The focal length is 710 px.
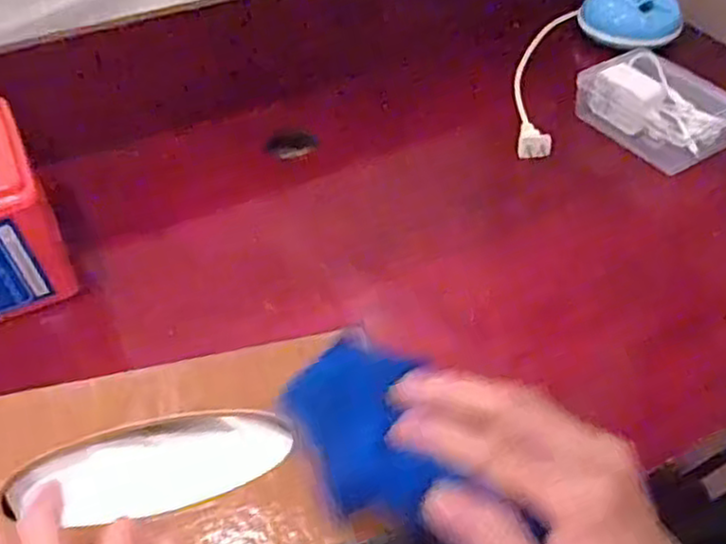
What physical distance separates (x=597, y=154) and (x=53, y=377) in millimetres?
523

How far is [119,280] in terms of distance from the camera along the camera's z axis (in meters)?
0.651

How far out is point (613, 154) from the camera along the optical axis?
2.131ft

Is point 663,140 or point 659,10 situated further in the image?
point 659,10

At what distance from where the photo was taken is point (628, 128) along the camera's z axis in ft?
2.101

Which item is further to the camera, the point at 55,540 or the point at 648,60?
the point at 648,60

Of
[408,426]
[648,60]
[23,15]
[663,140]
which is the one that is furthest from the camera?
[23,15]

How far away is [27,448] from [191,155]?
333 mm

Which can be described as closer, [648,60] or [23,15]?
[648,60]

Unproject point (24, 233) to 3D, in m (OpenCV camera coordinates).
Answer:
(-0.225, -0.025, 0.502)

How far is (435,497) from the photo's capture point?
0.941 feet

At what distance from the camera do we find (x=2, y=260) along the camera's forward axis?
509 mm

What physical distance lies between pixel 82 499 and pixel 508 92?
0.537 m

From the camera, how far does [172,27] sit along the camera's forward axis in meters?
0.640

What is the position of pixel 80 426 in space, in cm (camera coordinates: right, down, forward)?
(-15.1, 8.4, 39.7)

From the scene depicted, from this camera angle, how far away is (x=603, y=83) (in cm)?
66.0

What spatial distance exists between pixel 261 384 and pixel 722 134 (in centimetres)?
48.7

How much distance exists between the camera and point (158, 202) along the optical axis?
0.658m

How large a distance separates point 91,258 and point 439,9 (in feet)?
1.287

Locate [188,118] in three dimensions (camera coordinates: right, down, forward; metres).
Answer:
(-0.154, -0.136, 0.657)

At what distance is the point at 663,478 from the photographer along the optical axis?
0.650 m

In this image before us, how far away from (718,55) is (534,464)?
694 millimetres

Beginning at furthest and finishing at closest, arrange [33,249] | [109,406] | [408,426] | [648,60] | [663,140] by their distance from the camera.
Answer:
[648,60]
[663,140]
[33,249]
[109,406]
[408,426]
